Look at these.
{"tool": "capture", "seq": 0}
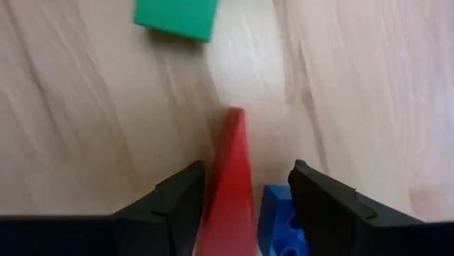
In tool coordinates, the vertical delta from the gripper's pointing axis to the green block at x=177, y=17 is six centimetres up.
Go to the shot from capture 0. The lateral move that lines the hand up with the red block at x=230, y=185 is one centimetre to the left.
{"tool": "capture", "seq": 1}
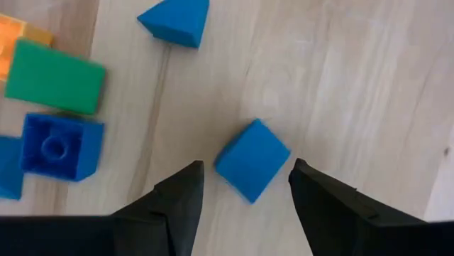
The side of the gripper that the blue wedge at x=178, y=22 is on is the left.
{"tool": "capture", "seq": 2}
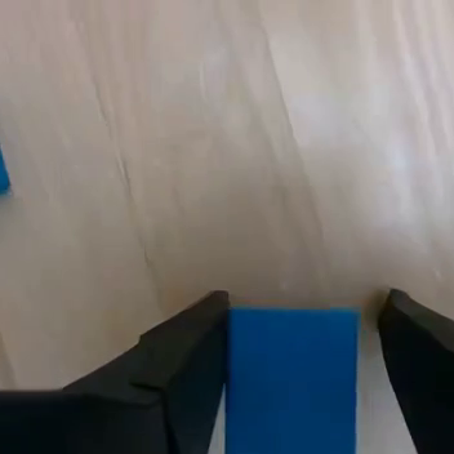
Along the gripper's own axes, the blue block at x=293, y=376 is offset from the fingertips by one centimetre to the left, zero centimetres down and two centimetres back.
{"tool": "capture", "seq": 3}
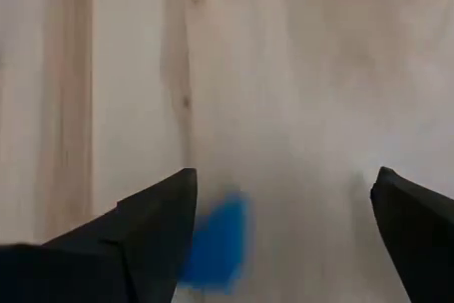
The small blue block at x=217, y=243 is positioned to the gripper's left.
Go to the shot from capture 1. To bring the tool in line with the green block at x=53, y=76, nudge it left.
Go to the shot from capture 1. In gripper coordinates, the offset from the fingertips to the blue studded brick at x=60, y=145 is ten centimetres to the left, zero centimetres up and two centimetres forward.
